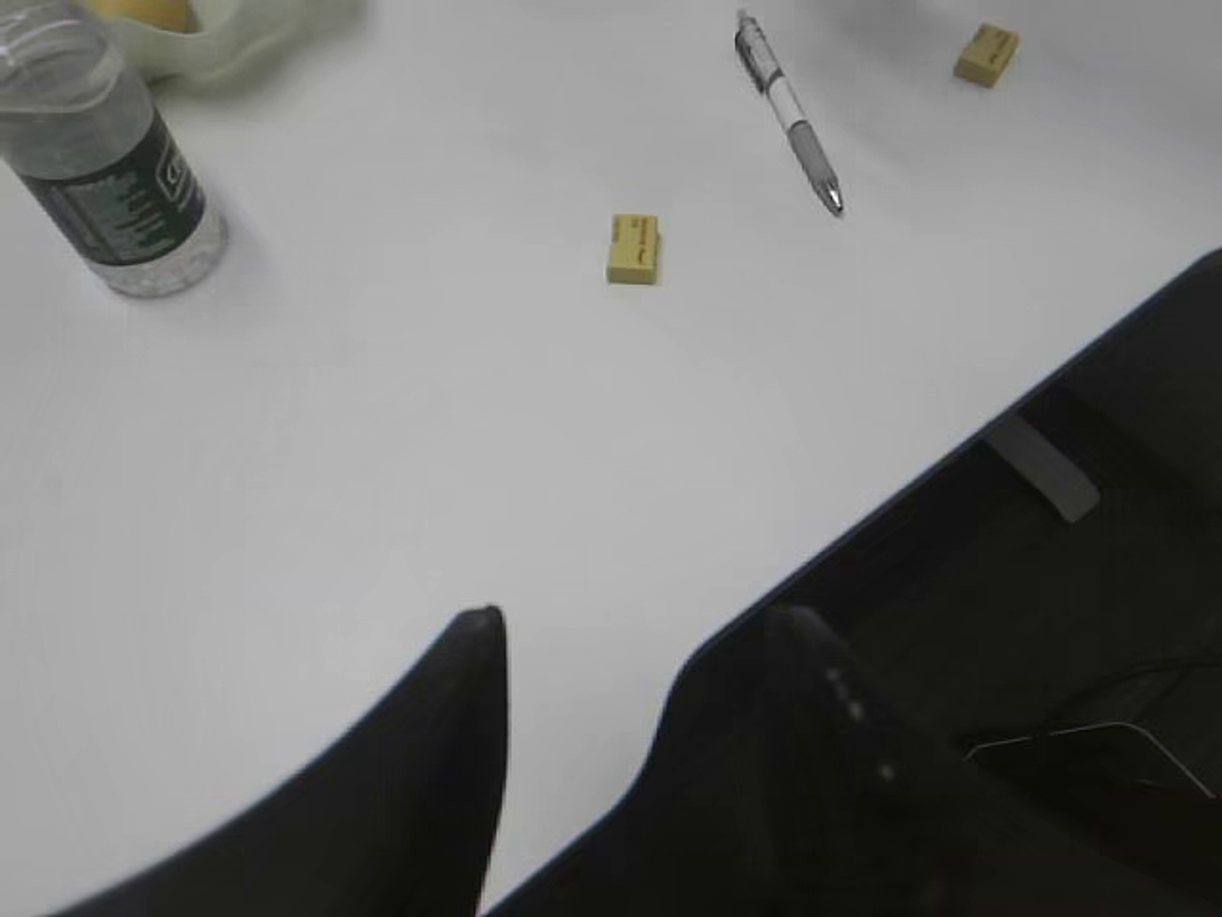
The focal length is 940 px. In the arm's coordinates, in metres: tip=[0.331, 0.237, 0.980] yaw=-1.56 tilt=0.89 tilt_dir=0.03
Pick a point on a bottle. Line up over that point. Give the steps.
Bottle: at (107, 172)
Where the gripper would land: (629, 856)
Offset right in the picture: about -0.200 m
Offset up in the picture: about 0.230 m
Picture right, in the arm's axes = (cos(yaw), sin(yaw)) = (cos(-1.56), sin(-1.56)) = (0.011, -1.000)
Picture up, in the arm's axes = (-sin(yaw), cos(yaw)) = (1.000, 0.011)
Move = offset right * picture right + offset up * picture up = -0.200 * (0.011, -1.000) + 0.230 * (1.000, 0.011) = (0.228, 0.203) m
New position = tip + move = (0.331, 0.237) + (0.228, 0.203) = (0.559, 0.440) m
Length of the move = sqrt(0.228^2 + 0.203^2) = 0.305 m
Lined up to begin with (within 0.02 m)? 0.305 >= 0.02, so no
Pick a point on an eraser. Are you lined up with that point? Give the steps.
Eraser: at (636, 251)
Where the gripper would land: (629, 856)
Offset right in the picture: about 0.003 m
Offset up in the picture: about 0.244 m
Picture right, in the arm's axes = (cos(yaw), sin(yaw)) = (cos(-1.56), sin(-1.56)) = (0.011, -1.000)
Picture up, in the arm's axes = (-sin(yaw), cos(yaw)) = (1.000, 0.011)
Move = offset right * picture right + offset up * picture up = 0.003 * (0.011, -1.000) + 0.244 * (1.000, 0.011) = (0.244, 0.000) m
New position = tip + move = (0.331, 0.237) + (0.244, 0.000) = (0.575, 0.237) m
Length of the move = sqrt(0.244^2 + 0.000^2) = 0.244 m
Lined up (within 0.02 m)? 0.244 >= 0.02, so no
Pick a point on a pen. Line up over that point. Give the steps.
Pen: at (791, 115)
Where the gripper would land: (629, 856)
Offset right in the picture: about 0.081 m
Offset up in the picture: about 0.340 m
Picture right, in the arm's axes = (cos(yaw), sin(yaw)) = (cos(-1.56), sin(-1.56)) = (0.011, -1.000)
Picture up, in the arm's axes = (-sin(yaw), cos(yaw)) = (1.000, 0.011)
Move = offset right * picture right + offset up * picture up = 0.081 * (0.011, -1.000) + 0.340 * (1.000, 0.011) = (0.341, -0.077) m
New position = tip + move = (0.331, 0.237) + (0.341, -0.077) = (0.672, 0.160) m
Length of the move = sqrt(0.341^2 + (-0.077)^2) = 0.350 m
Lined up to begin with (within 0.02 m)? 0.350 >= 0.02, so no
